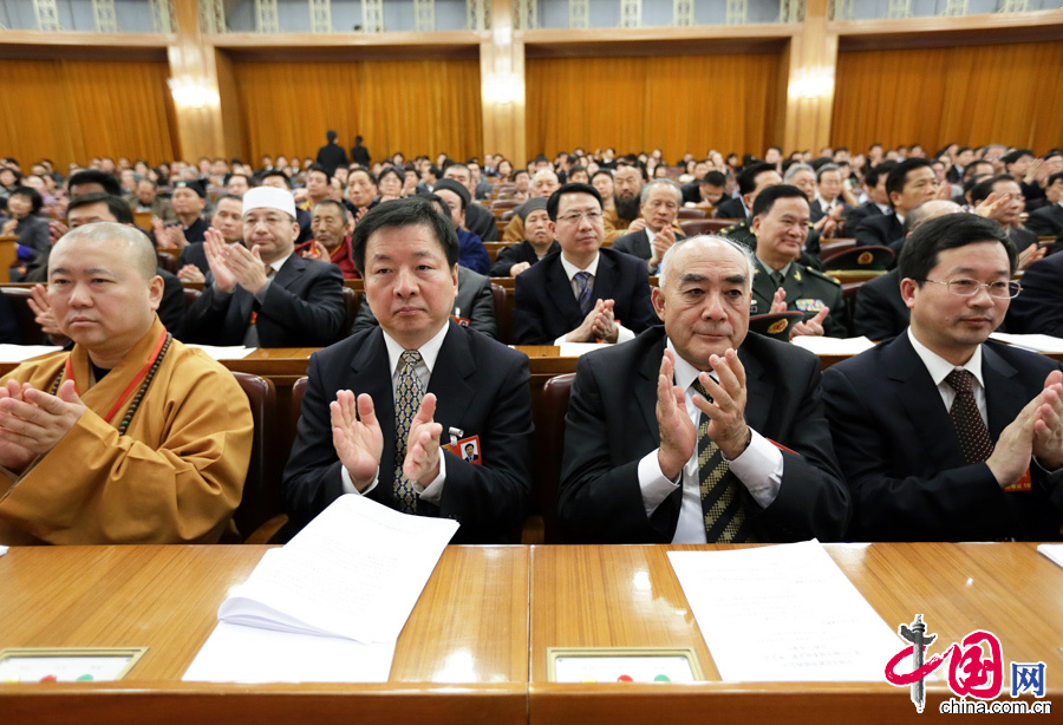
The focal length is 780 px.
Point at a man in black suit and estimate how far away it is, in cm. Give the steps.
Location: (419, 379)
Opposite edges: (393, 202), (455, 542)
Apparent size = √((455 - 393)² + (542 - 202)²) = 346 px
Actual size ≈ 58.9 cm
Depth = focal length × actual size / apparent size = 780 × 58.9 / 346 = 132.8 cm
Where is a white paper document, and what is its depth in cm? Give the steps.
Location: (326, 600)
Opposite edges: (194, 680), (449, 520)
Apparent size = √((449 - 194)² + (680 - 520)²) = 301 px
Actual size ≈ 33.9 cm
Depth = focal length × actual size / apparent size = 780 × 33.9 / 301 = 87.8 cm
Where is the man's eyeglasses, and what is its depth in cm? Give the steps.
Location: (977, 286)
Opposite edges: (926, 280), (1021, 291)
Apparent size = √((1021 - 926)² + (291 - 280)²) = 96 px
Actual size ≈ 16.0 cm
Depth = focal length × actual size / apparent size = 780 × 16.0 / 96 = 130.0 cm
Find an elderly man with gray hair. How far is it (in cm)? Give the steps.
Location: (699, 423)
Opposite edges: (692, 541), (713, 236)
Apparent size = √((713 - 692)² + (541 - 236)²) = 306 px
Actual size ≈ 48.7 cm
Depth = focal length × actual size / apparent size = 780 × 48.7 / 306 = 124.1 cm
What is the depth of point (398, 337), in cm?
136.4
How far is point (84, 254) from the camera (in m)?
1.269
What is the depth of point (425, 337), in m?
1.373
